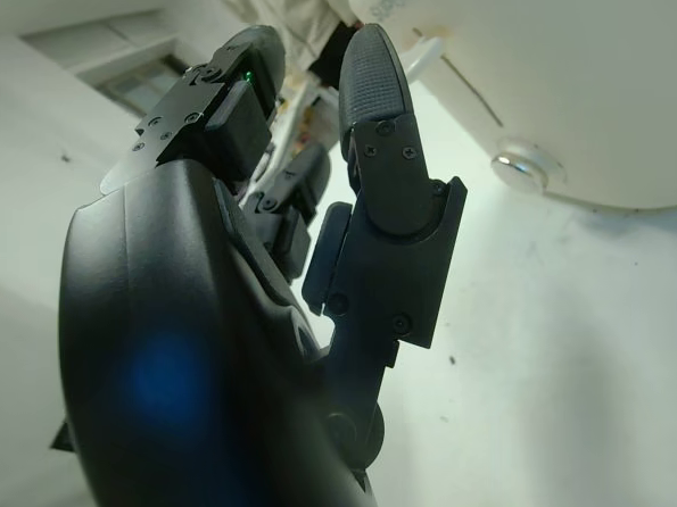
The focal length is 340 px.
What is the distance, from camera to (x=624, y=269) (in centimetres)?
14.8

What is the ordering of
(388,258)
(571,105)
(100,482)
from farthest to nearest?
(571,105) → (388,258) → (100,482)

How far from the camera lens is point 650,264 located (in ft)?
0.46

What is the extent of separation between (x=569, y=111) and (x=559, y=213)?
77 mm

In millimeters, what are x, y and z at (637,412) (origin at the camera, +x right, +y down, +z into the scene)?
(104, 55, 121)

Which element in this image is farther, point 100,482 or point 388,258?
point 388,258

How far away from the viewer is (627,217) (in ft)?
0.52

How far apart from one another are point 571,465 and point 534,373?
0.126ft

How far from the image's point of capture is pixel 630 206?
0.15 metres

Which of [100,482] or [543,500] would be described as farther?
[543,500]

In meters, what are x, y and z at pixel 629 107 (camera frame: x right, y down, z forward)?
(0.099, -0.050, 0.118)

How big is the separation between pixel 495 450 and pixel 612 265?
9.7 centimetres

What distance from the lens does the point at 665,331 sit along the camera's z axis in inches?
4.97

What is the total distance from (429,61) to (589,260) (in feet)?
0.38

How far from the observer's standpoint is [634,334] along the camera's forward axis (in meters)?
0.13

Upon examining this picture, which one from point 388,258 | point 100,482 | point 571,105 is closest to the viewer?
point 100,482

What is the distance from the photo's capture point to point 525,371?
0.16 meters

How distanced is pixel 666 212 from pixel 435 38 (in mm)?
120

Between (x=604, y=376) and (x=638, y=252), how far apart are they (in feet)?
0.18

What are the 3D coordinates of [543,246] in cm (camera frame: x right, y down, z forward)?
(11.0, -0.4, 18.8)

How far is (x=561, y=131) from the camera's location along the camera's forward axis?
13.6cm

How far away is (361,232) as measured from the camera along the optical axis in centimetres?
7.8

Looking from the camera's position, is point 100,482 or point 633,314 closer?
point 100,482
